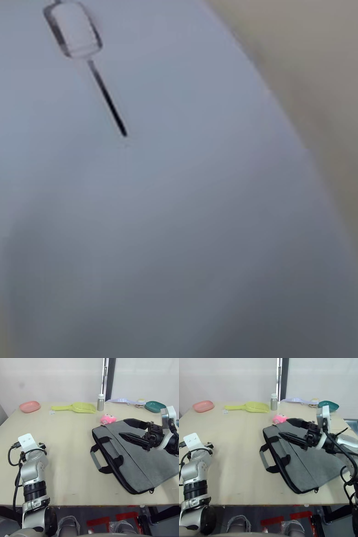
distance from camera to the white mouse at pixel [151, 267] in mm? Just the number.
95

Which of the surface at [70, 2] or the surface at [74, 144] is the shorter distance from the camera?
surface at [74, 144]

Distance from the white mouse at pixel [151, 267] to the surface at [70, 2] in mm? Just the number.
64

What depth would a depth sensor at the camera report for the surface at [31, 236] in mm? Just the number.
99

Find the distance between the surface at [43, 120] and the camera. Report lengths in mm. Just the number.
112

